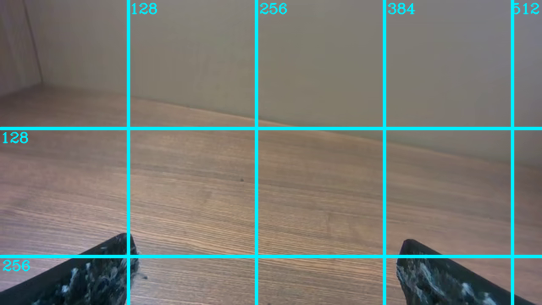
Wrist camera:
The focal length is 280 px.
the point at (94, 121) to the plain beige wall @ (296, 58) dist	41 centimeters
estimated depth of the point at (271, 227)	34 centimeters
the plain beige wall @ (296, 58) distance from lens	57 centimeters
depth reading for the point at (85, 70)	61 centimeters
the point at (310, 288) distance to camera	28 centimeters
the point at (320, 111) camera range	62 centimeters
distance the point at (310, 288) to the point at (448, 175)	41 centimeters
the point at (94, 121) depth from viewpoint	50 centimeters
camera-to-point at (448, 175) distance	54 centimeters
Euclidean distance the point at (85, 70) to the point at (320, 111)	54 centimeters
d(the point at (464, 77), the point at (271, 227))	52 centimeters
